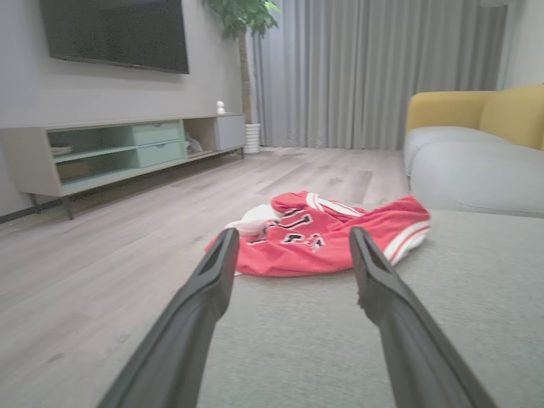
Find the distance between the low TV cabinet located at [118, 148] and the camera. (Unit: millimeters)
roughly 1920 millimetres
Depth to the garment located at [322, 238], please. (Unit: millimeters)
roughly 358 millimetres
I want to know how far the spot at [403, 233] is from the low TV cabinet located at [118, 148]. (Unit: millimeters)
roughly 2025 millimetres
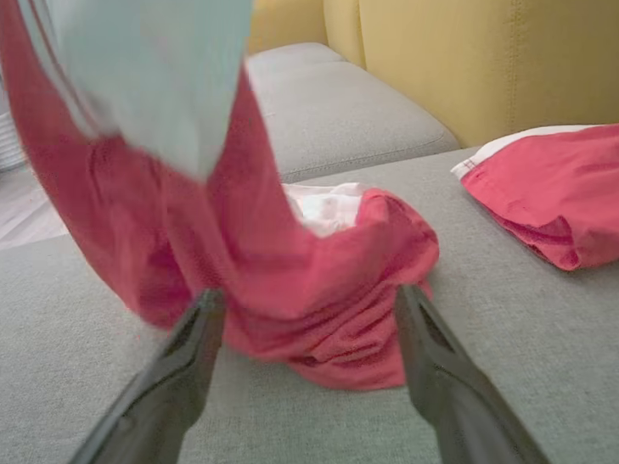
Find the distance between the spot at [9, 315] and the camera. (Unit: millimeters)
roughly 331 millimetres
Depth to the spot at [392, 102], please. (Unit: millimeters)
roughly 848 millimetres
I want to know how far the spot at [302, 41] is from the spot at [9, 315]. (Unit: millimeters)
roughly 2710 millimetres
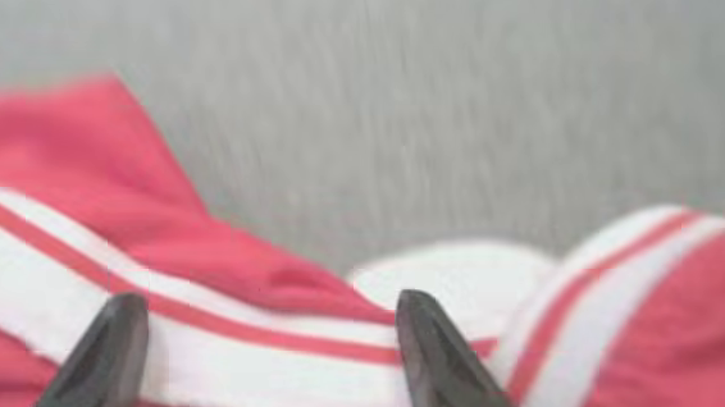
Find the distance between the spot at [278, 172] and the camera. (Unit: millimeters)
roughly 155 millimetres
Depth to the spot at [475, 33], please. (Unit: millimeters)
roughly 190 millimetres
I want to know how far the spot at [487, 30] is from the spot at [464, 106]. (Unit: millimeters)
roughly 35 millimetres
